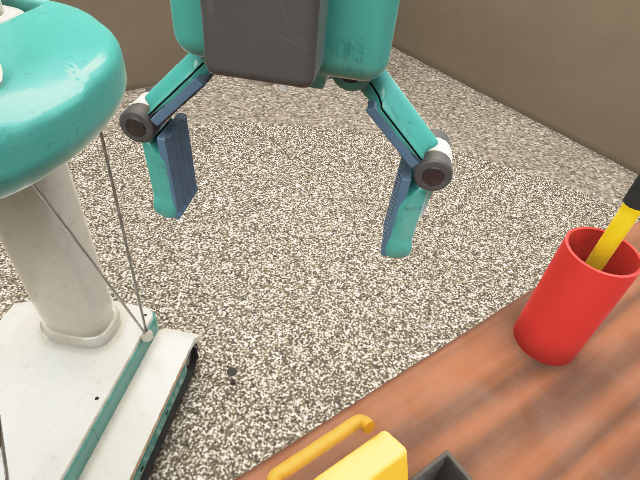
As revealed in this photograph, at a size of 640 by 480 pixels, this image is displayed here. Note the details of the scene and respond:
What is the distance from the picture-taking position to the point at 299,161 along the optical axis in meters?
2.173

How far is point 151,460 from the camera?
1.127 meters

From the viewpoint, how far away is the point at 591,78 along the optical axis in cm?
236.5

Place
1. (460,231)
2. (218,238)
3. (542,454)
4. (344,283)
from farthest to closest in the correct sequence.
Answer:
(460,231) > (218,238) > (344,283) > (542,454)

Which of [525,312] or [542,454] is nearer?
[542,454]

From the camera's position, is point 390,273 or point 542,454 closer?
point 542,454

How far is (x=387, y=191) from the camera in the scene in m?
2.053

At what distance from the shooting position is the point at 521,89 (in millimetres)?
2693

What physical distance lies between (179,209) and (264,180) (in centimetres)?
184.1

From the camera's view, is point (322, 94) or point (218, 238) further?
point (322, 94)

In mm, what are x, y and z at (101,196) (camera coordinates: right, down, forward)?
(-868, -173, 1866)

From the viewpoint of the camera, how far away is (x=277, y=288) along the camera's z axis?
5.189ft

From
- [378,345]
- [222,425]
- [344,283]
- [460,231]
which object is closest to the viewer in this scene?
[222,425]

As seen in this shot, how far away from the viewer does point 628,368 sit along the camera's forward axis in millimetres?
517

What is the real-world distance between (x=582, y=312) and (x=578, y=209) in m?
1.856

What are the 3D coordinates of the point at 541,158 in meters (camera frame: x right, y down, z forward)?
(1.122, -0.413, 2.378)

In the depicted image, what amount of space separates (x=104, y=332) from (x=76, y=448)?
0.259 m

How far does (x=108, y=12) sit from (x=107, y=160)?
181.1 cm

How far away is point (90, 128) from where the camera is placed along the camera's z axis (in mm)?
576

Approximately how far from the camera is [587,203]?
2112 mm

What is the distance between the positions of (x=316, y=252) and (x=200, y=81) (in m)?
1.556

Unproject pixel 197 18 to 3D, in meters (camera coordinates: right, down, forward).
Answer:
(-0.038, -0.069, 0.146)

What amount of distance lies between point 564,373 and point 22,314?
1.276 m
